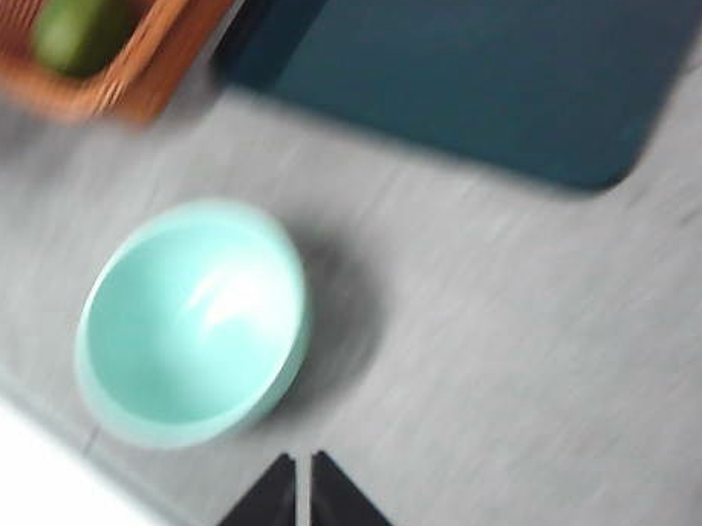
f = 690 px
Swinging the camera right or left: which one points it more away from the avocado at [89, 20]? Right
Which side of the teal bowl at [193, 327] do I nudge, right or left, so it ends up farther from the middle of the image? Right
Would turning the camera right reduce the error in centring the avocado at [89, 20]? No
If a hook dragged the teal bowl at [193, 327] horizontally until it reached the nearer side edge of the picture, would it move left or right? Left
